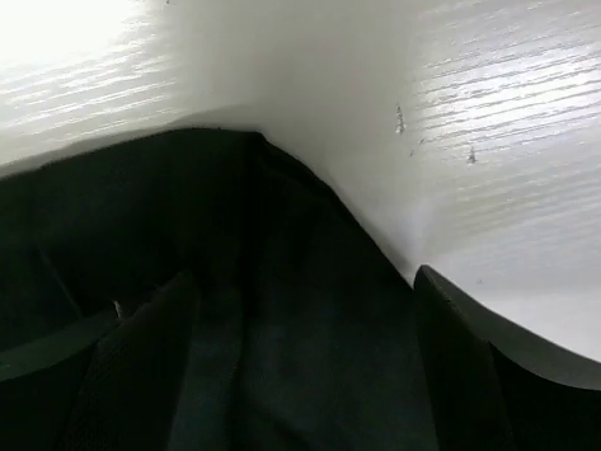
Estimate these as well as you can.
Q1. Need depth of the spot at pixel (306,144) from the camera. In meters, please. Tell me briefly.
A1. The spot at pixel (306,144) lies at roughly 0.125 m from the camera.

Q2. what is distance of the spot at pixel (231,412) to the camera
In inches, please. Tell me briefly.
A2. The camera sees the spot at pixel (231,412) at a depth of 7.1 in.

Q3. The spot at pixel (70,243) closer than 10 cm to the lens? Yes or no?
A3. No

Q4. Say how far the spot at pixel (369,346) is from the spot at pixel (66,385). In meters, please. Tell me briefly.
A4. From the spot at pixel (369,346) to the spot at pixel (66,385) it is 0.105 m.

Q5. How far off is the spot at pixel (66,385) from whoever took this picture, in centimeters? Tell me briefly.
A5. The spot at pixel (66,385) is at a depth of 7.6 cm.

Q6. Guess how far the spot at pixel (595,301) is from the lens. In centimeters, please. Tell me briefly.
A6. The spot at pixel (595,301) appears at a camera distance of 16.0 cm.

